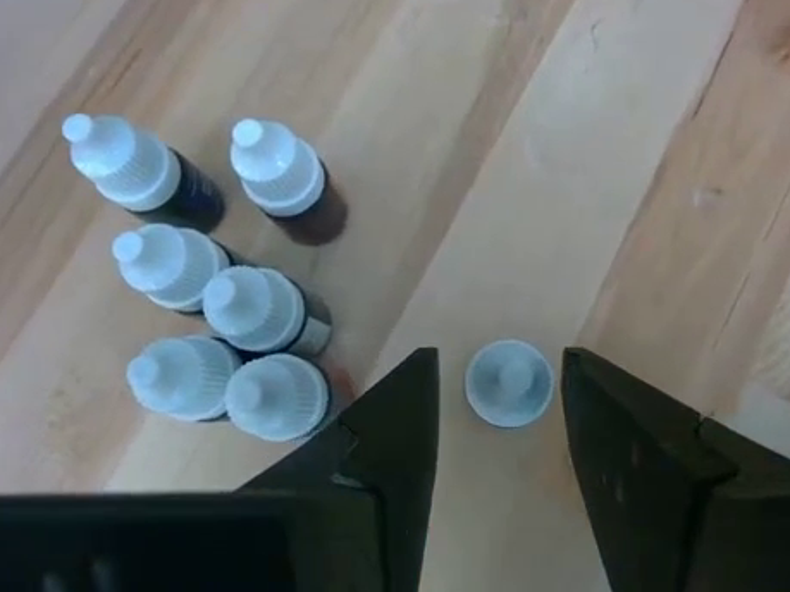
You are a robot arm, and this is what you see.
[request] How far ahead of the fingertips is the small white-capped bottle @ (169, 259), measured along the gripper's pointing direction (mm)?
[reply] 9 mm
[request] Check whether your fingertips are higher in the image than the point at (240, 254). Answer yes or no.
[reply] No
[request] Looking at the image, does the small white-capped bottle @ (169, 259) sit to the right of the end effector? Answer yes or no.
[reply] No
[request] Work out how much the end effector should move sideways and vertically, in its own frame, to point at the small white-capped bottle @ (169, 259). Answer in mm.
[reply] Left: 68 mm and up: 22 mm
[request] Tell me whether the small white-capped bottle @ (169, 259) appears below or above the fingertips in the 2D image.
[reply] Above
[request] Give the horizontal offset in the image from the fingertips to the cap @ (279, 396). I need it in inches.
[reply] Left: 1.8 in
